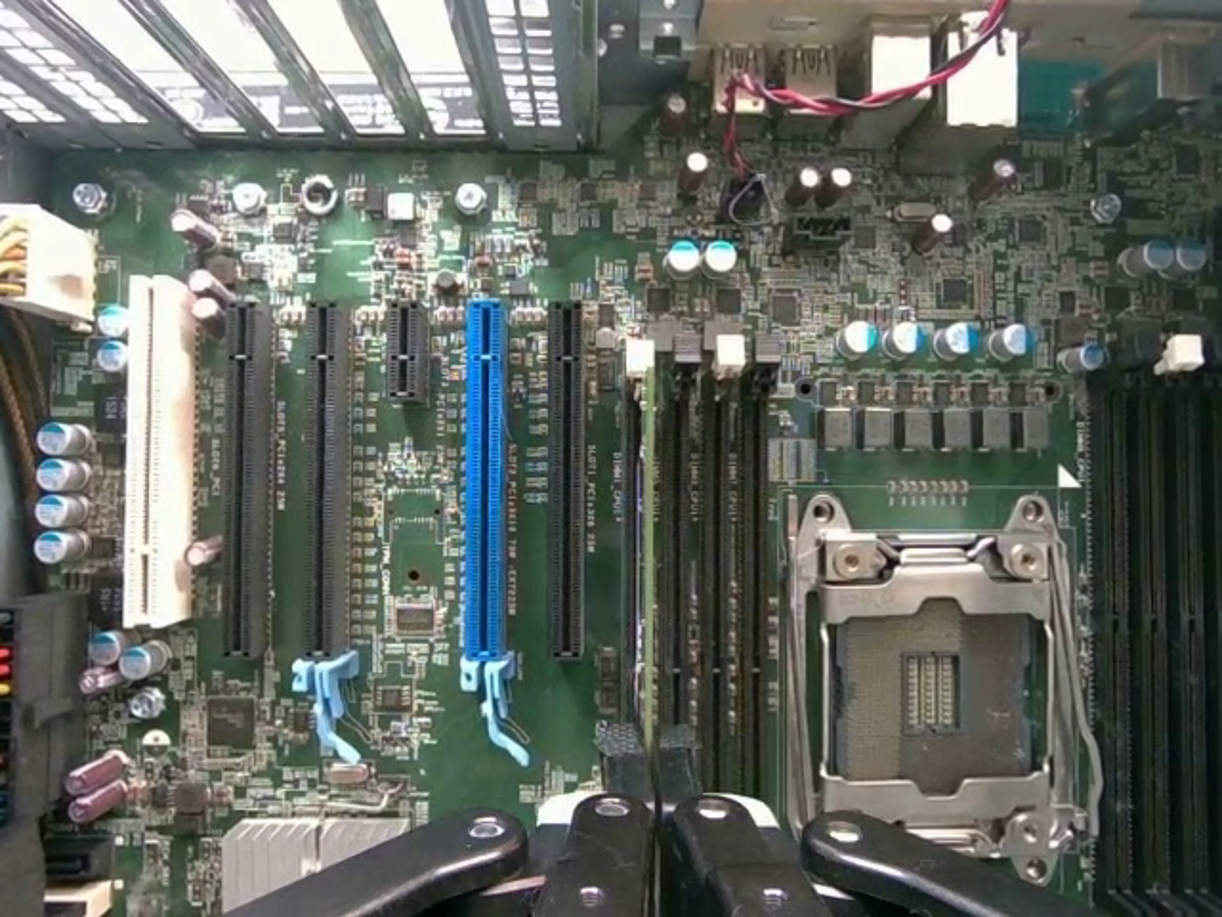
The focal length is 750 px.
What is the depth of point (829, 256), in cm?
20.1
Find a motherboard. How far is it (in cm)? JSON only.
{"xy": [489, 459], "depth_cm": 18.9}
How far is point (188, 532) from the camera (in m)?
0.191
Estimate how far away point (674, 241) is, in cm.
20.0
